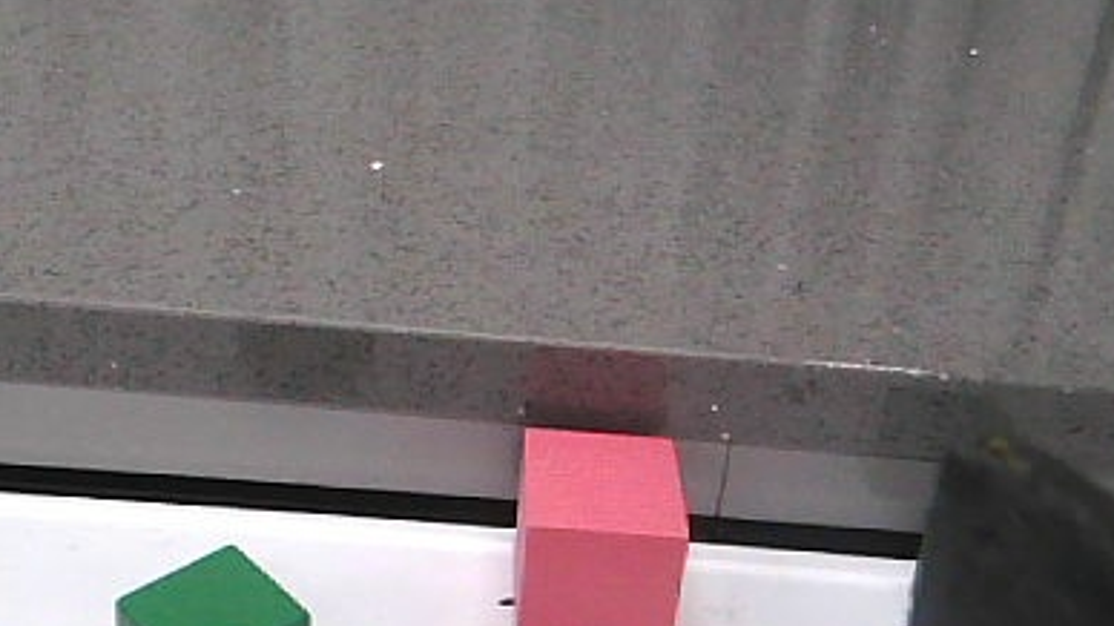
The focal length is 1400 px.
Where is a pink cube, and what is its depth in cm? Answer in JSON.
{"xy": [601, 547], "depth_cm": 51.0}
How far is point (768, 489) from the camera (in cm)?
59.4
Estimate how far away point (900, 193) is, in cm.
70.4
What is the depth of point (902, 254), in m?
0.646
